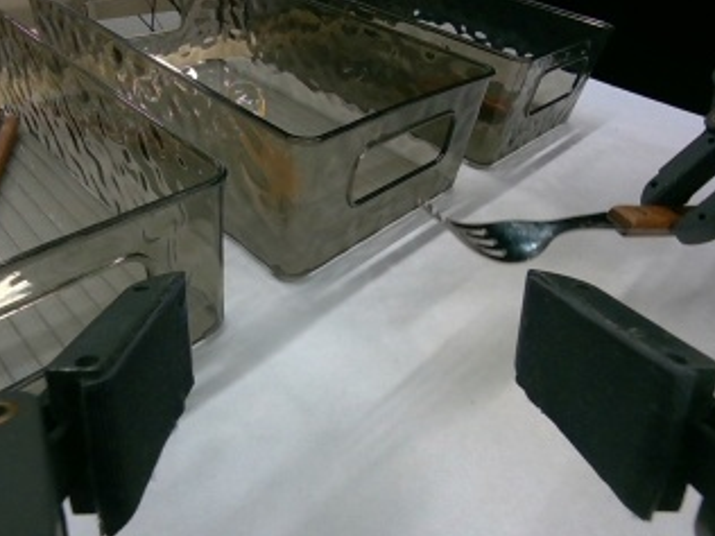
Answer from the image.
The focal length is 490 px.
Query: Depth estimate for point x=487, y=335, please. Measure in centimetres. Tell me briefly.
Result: 23.3 centimeters from the camera.
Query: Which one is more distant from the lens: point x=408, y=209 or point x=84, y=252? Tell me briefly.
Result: Point x=408, y=209.
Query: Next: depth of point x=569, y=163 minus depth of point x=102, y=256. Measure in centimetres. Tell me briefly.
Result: Looks like 24.2 centimeters.
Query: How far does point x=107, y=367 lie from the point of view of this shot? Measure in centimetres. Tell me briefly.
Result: Somewhere near 6.4 centimeters.
